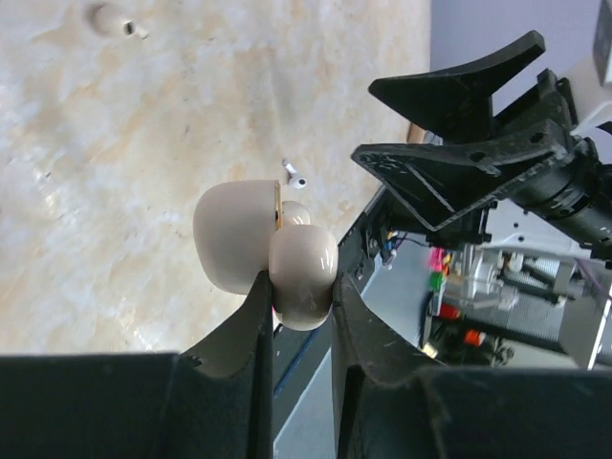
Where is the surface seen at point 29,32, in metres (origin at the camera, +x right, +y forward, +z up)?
(-0.125, 0.184, 0.089)

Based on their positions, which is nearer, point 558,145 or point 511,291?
point 558,145

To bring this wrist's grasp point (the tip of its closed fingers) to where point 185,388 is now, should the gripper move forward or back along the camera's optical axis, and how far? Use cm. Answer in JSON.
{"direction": "back", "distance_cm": 10.9}

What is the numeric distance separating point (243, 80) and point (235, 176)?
0.241 ft

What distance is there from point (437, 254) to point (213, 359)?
1012mm

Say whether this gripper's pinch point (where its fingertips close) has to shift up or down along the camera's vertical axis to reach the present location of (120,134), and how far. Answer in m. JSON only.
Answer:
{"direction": "up", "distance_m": 0.073}

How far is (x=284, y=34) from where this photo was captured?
1.146 ft

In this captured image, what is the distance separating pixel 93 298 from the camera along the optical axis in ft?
0.780

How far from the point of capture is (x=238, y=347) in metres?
0.084

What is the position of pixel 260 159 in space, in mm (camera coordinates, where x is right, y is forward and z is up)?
(-39, 352, 60)

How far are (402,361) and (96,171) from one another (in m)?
0.207

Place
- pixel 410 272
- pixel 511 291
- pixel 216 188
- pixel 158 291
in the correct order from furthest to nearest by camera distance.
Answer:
pixel 511 291
pixel 410 272
pixel 158 291
pixel 216 188

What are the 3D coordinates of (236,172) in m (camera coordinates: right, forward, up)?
(-0.055, 0.328, 0.045)

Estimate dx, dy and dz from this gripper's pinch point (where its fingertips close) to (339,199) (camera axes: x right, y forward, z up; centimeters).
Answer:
(4.1, 36.0, 5.6)

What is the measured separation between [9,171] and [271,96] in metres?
0.212

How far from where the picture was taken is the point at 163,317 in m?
0.288

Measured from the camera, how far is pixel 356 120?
509mm

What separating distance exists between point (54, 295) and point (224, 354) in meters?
0.181

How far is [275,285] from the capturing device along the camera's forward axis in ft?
0.429

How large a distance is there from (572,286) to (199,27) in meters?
1.162

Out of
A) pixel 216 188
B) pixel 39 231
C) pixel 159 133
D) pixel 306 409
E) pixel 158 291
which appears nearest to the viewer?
pixel 216 188

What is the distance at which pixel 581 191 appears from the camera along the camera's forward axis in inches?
11.00

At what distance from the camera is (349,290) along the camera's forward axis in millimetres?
129

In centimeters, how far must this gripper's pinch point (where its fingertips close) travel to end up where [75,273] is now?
14.7

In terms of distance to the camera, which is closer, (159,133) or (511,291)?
(159,133)

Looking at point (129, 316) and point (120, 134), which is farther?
point (129, 316)

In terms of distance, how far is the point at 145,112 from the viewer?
0.246m
